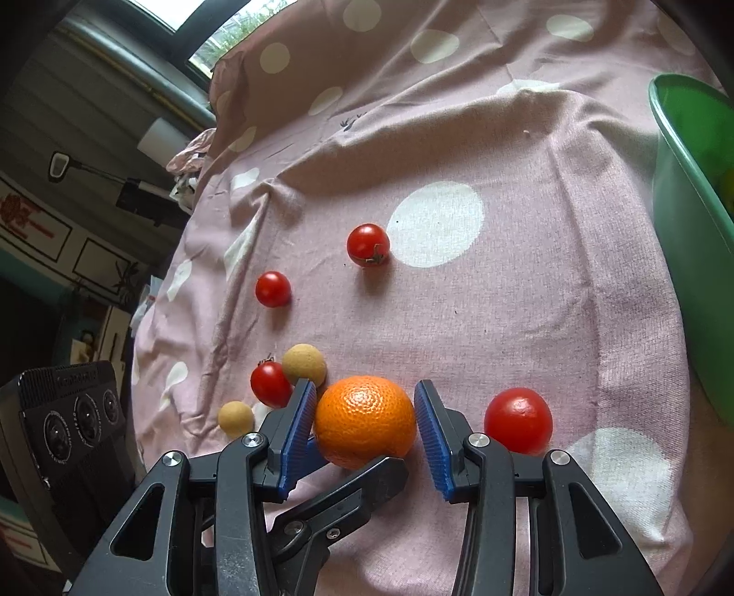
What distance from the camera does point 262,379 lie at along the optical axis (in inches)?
6.62

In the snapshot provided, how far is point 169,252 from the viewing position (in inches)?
68.58

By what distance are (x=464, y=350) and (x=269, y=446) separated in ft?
0.328

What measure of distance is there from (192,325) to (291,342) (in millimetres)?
175

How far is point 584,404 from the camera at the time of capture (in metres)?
0.087

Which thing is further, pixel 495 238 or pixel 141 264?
pixel 141 264

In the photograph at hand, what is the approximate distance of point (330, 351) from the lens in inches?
7.00

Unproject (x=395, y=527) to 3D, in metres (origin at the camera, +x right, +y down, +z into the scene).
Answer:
(0.015, 0.106, 0.112)

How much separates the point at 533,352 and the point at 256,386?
0.161 m

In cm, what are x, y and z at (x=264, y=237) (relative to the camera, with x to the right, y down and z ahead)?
(-9.2, -7.1, 24.0)

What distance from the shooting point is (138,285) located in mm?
1694

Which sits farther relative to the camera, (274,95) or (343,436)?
(274,95)

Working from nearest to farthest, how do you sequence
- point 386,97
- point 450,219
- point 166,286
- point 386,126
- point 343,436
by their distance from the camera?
1. point 343,436
2. point 450,219
3. point 386,126
4. point 386,97
5. point 166,286

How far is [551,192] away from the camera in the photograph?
0.125 meters

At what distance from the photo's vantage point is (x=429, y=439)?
0.091 metres

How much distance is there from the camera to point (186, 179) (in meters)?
0.548

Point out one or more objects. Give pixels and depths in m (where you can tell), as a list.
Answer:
- spotted cloth (528,298): 0.122 m
- orange (365,420): 0.104 m
- green bowl (679,193)
